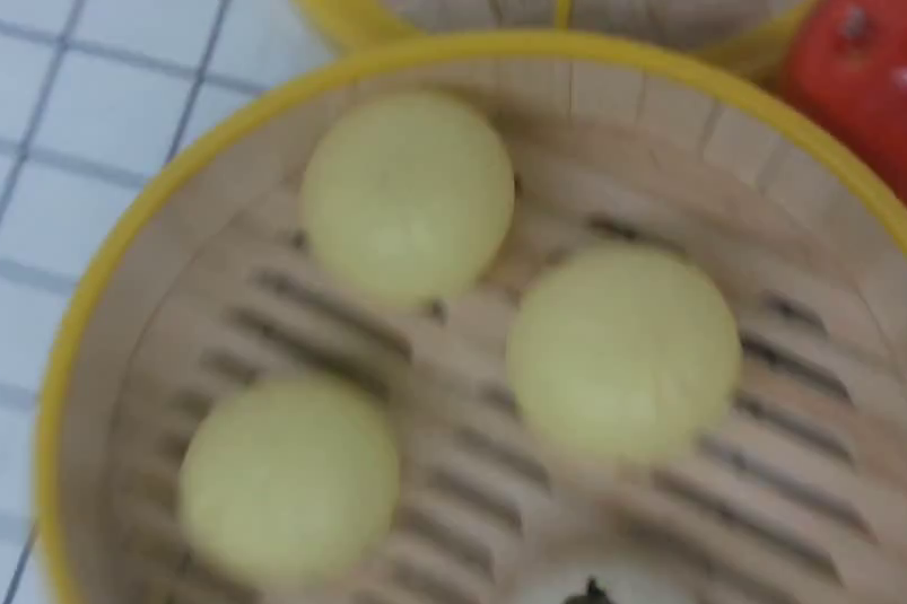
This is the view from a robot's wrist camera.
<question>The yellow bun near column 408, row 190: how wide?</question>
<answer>Somewhere near 5.4 cm.</answer>
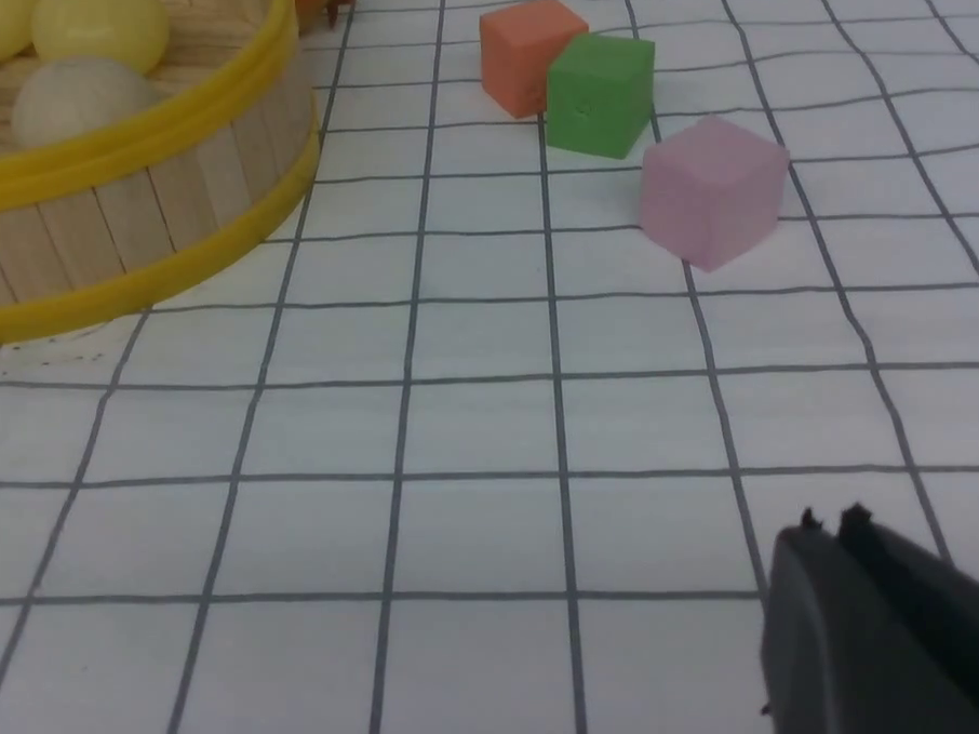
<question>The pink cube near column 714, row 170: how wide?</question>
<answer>Somewhere near 5.4 cm.</answer>
